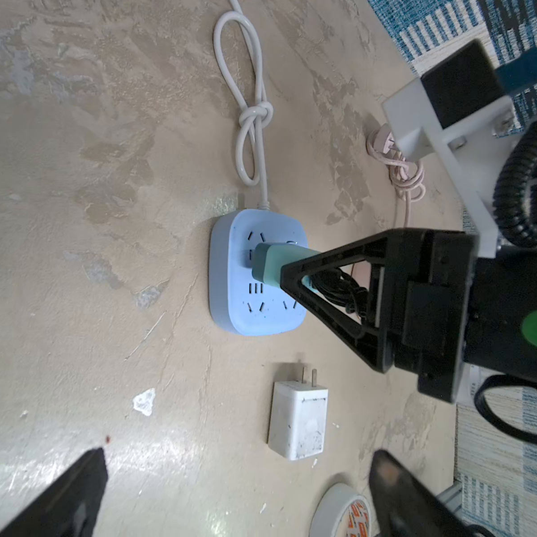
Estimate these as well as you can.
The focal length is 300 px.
In the pointing direction, the distance still to close between the jaws and the tape roll at pixel (339, 511) is 113 millimetres.
The lateral and vertical move bringing the gripper in line with the tape roll at pixel (339, 511) is 111 millimetres right and 284 millimetres down.
The estimated depth of the white charger at pixel (299, 426) from the camera is 273 millimetres.
The off-center distance of the white charger at pixel (299, 426) from the gripper centerline is 57 millimetres right.
